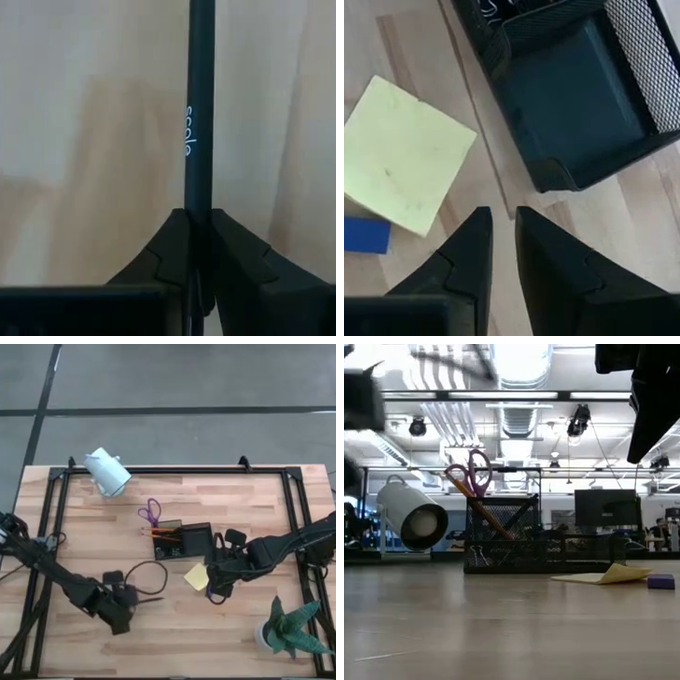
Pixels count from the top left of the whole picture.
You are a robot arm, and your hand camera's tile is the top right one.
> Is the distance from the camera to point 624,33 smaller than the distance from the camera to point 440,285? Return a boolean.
false
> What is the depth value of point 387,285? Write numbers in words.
twenty-one centimetres
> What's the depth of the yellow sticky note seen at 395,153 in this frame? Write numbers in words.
twenty-two centimetres
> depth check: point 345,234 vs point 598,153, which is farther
point 598,153
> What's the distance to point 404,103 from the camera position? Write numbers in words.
twenty-two centimetres
